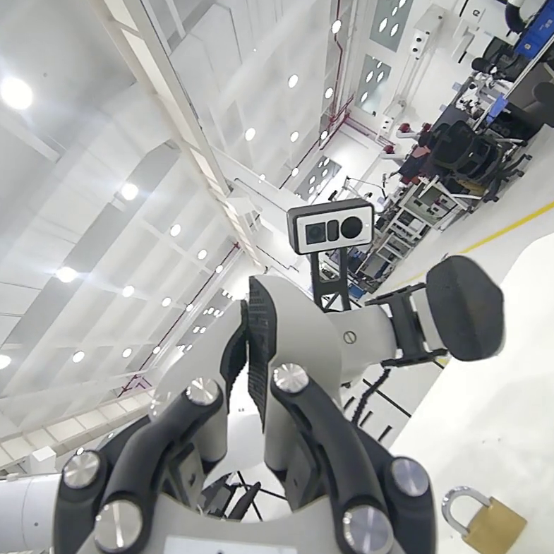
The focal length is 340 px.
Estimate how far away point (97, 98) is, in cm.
303.5
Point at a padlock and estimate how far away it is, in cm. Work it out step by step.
Position in the image: (485, 518)
Edges: (463, 541), (495, 498)
Size in pixels = √((495 − 463)² + (541 − 498)²) = 54 px
Physical size ≈ 4.5 cm
Distance = focal length × physical size / size in pixels = 340 × 4.5 / 54 = 28.3 cm
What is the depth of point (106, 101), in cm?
312.5
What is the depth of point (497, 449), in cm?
34.9
